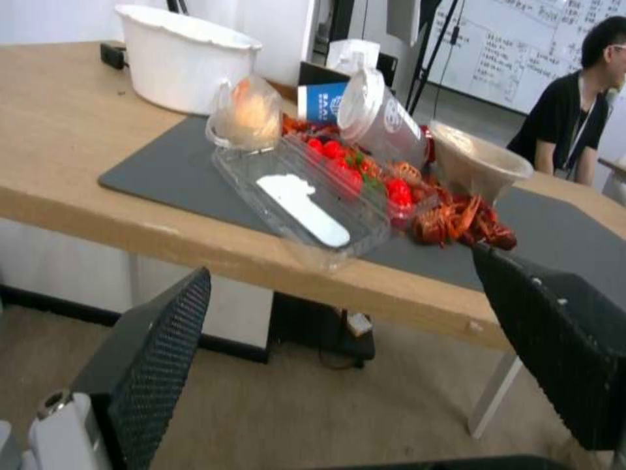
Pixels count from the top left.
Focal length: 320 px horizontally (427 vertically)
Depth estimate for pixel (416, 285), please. 278mm
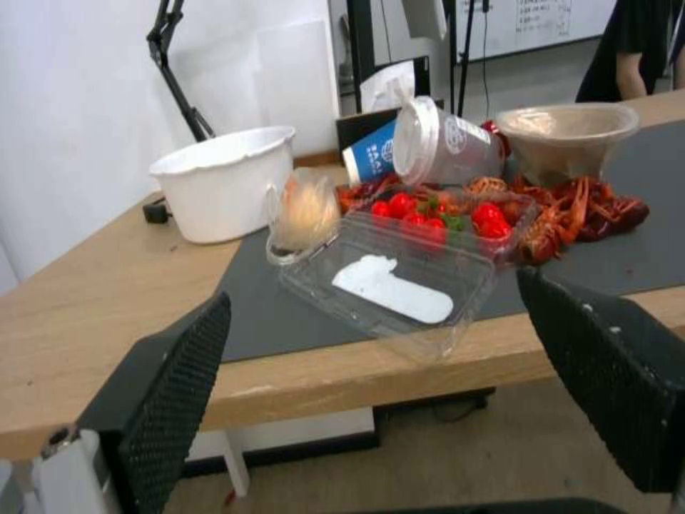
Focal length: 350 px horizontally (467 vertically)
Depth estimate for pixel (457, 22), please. 2345mm
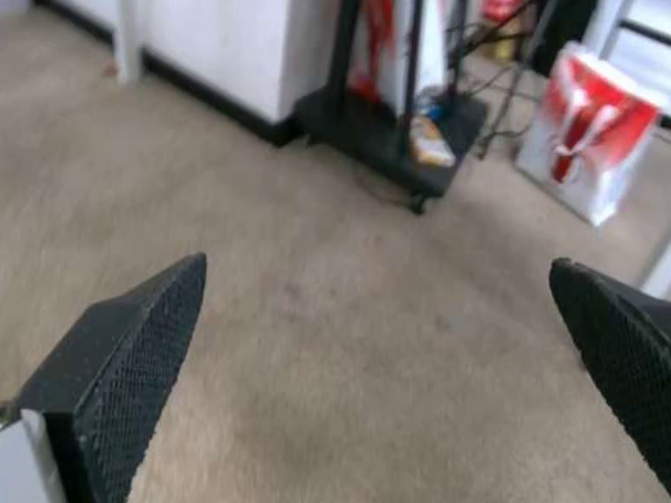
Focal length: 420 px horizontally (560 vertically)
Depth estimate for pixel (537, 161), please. 1303mm
